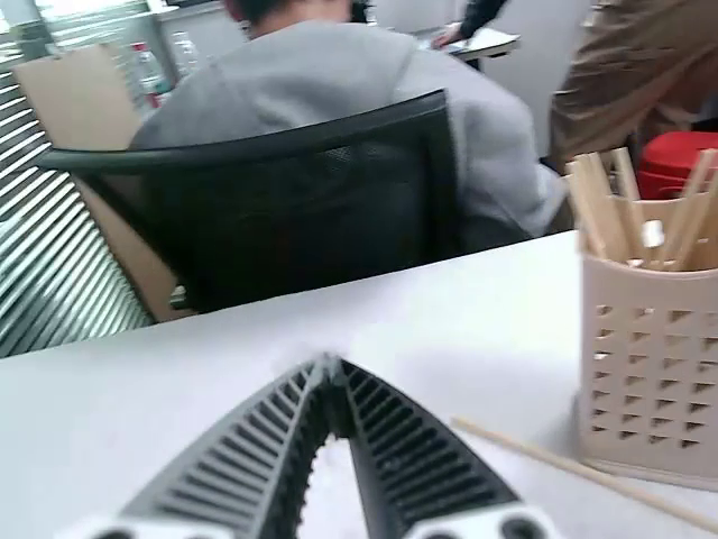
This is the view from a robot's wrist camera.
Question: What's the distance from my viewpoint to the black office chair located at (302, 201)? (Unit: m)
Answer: 0.585 meters

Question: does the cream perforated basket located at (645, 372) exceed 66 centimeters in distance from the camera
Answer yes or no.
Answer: No

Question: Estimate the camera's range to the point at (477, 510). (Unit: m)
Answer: 0.083 meters

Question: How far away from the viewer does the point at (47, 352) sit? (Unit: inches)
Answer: 23.7 inches

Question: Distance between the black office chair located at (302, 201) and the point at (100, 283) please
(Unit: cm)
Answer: 71.6 centimeters

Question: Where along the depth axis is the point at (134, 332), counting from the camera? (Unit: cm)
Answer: 60.2 centimeters

